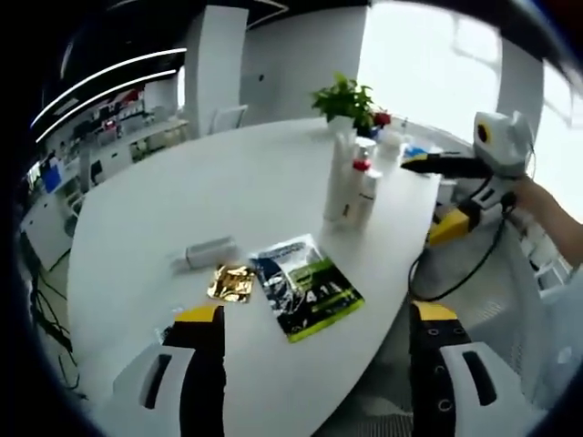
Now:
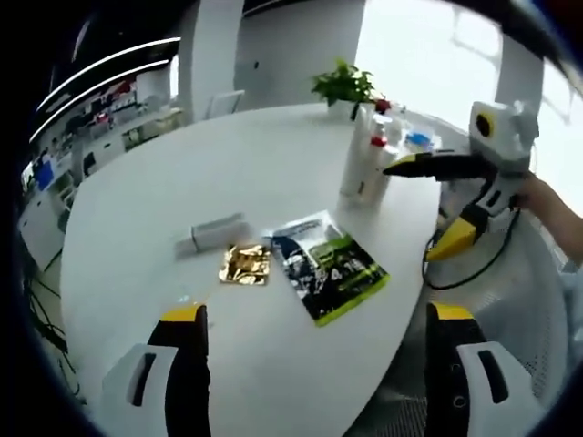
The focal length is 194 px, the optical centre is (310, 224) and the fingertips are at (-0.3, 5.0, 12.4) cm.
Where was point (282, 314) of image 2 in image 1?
[260, 330]
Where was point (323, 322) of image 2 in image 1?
[295, 339]
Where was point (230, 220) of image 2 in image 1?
[221, 243]
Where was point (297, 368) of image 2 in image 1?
[269, 377]
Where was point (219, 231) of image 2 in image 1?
[210, 252]
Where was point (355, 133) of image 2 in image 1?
[335, 159]
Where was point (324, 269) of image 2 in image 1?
[301, 291]
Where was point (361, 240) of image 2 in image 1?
[340, 264]
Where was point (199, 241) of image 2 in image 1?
[192, 261]
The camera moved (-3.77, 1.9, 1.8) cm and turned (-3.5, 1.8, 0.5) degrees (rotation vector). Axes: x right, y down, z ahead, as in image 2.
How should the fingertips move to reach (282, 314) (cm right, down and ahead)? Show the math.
Match in image 1: (260, 330)
Lens distortion: too large to triangulate
Depth ≈ 19.5 cm
Right of the camera ≈ -3.1 cm
Down from the camera ≈ 9.9 cm
Offset = (right, down, depth) − fingertips = (-3.1, 9.9, 19.5) − (-0.3, 5.0, 12.4) = (-2.8, 4.9, 7.1) cm
If I closed now, would that point be between the fingertips? no
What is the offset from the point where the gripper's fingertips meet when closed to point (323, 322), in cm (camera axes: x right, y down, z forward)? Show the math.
Match in image 1: (295, 339)
Lens distortion: too large to triangulate
Depth ≈ 19.1 cm
Right of the camera ≈ 1.4 cm
Down from the camera ≈ 10.6 cm
Offset = (right, down, depth) − fingertips = (1.4, 10.6, 19.1) − (-0.3, 5.0, 12.4) = (1.7, 5.6, 6.7) cm
If I closed now, would that point be between the fingertips? no
